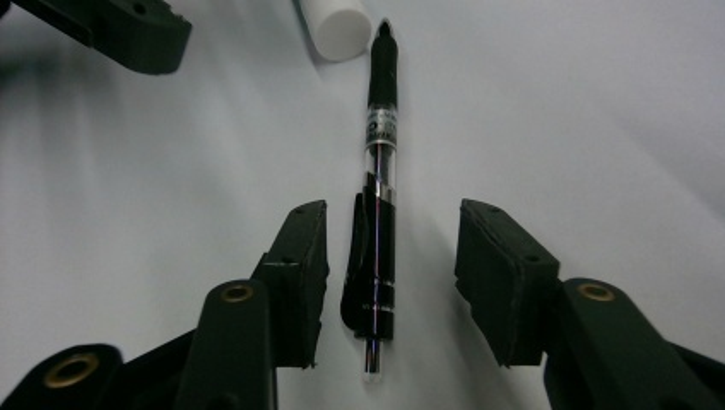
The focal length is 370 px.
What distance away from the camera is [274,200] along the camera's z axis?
0.139 m

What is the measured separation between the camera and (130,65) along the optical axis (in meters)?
0.094

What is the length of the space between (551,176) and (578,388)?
0.286 ft

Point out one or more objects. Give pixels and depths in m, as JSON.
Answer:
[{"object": "black pen", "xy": [377, 195], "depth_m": 0.127}]

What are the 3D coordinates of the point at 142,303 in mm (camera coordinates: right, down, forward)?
(-75, 34, 126)

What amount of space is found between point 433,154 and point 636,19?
4.49 inches

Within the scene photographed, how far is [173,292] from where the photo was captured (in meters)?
0.127

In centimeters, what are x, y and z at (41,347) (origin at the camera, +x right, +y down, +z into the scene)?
(-10.6, 4.8, 12.3)

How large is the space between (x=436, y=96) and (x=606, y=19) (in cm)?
8.6

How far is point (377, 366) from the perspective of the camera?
0.108m

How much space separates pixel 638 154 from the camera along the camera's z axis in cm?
13.2

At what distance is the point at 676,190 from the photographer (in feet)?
0.407

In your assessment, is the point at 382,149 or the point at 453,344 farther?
the point at 382,149

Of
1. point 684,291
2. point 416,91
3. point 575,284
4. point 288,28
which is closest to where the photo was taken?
point 575,284

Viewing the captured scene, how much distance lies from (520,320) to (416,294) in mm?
50

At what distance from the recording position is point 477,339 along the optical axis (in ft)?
0.361

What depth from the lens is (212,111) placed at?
16.4 cm

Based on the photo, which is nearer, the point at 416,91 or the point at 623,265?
the point at 623,265
